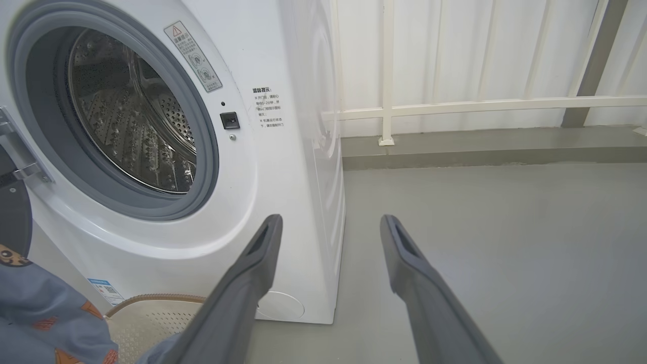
The straight-line distance between the low kerb at [480, 151] and the white railing at [455, 106] is 8.2 inches.
The straight-line distance between the spot at pixel [223, 19] and the spot at pixel [466, 14] is 39.2 inches.
The straight-line distance between the spot at pixel [269, 58] and the spot at pixel [468, 204] is 31.3 inches.
The straight-line distance between the spot at pixel [51, 198] and the spot at pixel [470, 109] is 50.2 inches.
The distance between the lens and the spot at pixel [223, 19] is 9.6 inches.
The white railing at [455, 106] sits 39.4 inches from the camera.
